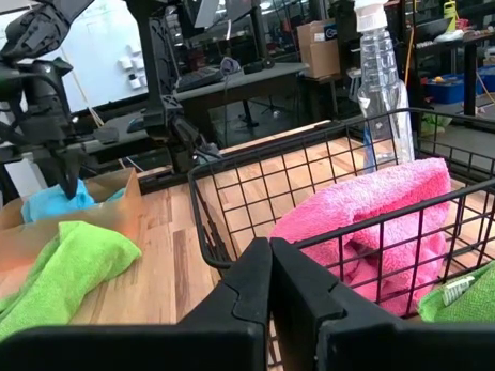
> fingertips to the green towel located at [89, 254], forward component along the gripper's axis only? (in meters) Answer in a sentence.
Projected onto the approach axis, the distance from the fingertips to the green towel located at [89, 254] comes to 0.27 meters.
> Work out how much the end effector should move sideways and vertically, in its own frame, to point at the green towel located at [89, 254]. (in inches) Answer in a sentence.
It's 8 inches left and 6 inches down in the gripper's frame.
